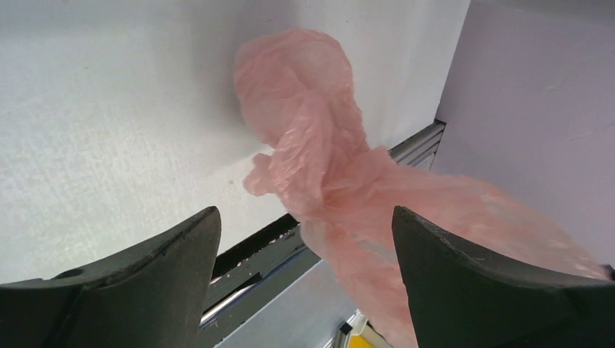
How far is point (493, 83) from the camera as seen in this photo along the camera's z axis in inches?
24.63

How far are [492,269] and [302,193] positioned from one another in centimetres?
13.8

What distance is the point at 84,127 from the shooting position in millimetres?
190

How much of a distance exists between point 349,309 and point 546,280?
2.757 ft

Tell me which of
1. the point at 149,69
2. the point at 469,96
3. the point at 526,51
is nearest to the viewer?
the point at 149,69

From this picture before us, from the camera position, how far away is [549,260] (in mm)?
156

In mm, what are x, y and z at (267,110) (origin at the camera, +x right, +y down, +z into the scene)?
(-29, -45, 218)

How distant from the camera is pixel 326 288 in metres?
0.626

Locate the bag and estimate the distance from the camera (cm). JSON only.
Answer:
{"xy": [312, 138], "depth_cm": 20.0}

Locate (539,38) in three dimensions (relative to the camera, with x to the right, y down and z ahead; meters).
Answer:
(0.410, -0.244, 0.549)

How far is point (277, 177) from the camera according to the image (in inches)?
8.02

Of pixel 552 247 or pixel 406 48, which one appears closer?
pixel 552 247

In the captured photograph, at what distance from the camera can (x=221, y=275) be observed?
14.10 inches

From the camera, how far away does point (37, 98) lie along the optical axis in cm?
16.8

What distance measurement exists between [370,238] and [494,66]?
1.941 ft

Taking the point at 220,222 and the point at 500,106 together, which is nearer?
the point at 220,222

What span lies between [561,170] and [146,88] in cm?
72.8

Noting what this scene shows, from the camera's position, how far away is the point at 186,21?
0.206 metres
